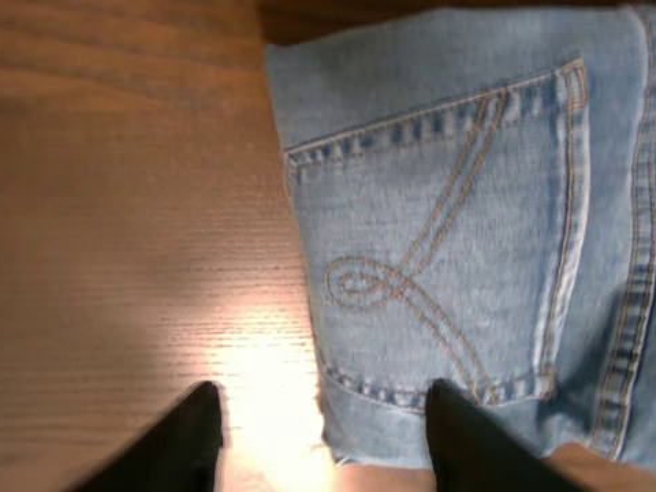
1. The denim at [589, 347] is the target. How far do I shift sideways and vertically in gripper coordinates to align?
right: 15.7 cm and down: 9.7 cm
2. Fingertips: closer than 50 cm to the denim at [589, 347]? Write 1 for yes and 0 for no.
1
